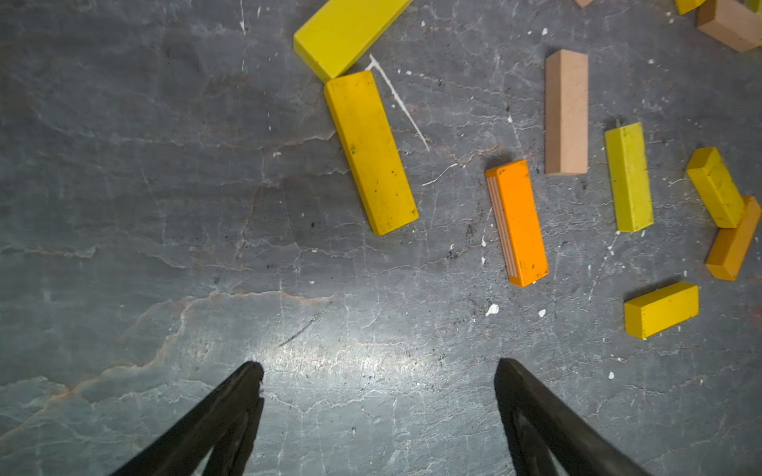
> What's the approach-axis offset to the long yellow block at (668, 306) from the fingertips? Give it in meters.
0.133
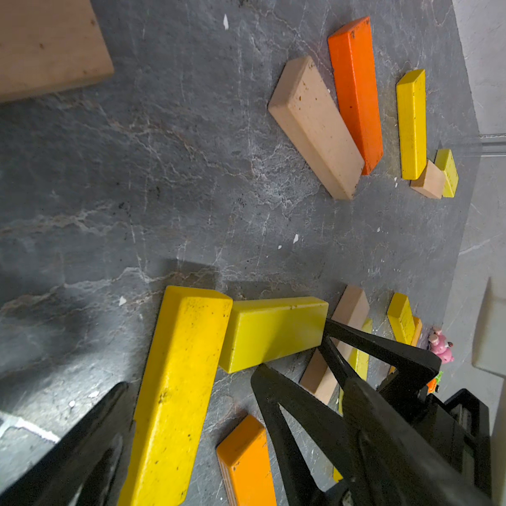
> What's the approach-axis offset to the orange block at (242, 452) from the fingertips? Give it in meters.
0.028
